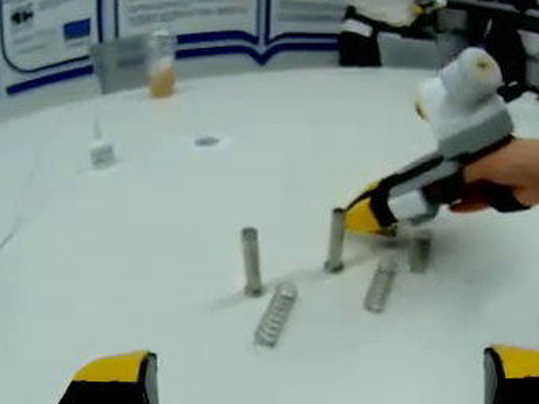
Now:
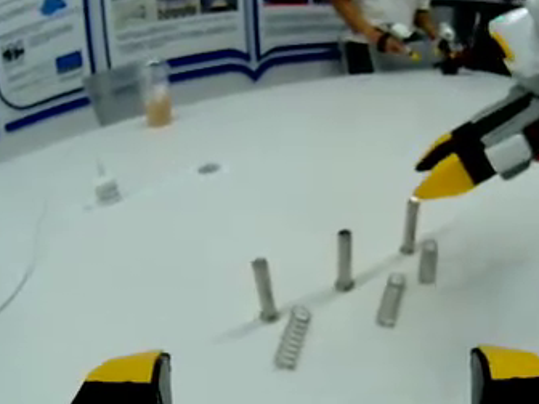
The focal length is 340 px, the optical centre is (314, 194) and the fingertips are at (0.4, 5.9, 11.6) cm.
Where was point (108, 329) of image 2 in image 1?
[90, 293]
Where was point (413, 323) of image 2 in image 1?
[402, 310]
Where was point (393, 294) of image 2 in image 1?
[383, 280]
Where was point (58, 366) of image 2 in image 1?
[38, 326]
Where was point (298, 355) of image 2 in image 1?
[281, 332]
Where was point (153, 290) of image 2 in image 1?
[138, 257]
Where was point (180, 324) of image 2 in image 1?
[163, 295]
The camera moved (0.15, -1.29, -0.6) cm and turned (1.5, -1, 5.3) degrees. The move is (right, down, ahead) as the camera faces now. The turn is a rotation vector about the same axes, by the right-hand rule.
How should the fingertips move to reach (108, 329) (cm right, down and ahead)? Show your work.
Match in image 1: (90, 293)
Lens distortion: too large to triangulate
Estimated depth ≈ 24.4 cm
Right of the camera ≈ -18.3 cm
Down from the camera ≈ 12.0 cm
Offset = (right, down, depth) - fingertips = (-18.3, 12.0, 24.4) - (0.4, 5.9, 11.6) = (-18.7, 6.1, 12.8) cm
Between the fingers? no
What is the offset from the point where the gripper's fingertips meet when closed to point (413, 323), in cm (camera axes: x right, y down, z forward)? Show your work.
Match in image 1: (402, 310)
Lens distortion: too large to triangulate
Estimated depth ≈ 25.1 cm
Right of the camera ≈ 7.9 cm
Down from the camera ≈ 10.3 cm
Offset = (right, down, depth) - fingertips = (7.9, 10.3, 25.1) - (0.4, 5.9, 11.6) = (7.5, 4.4, 13.5) cm
Between the fingers? no
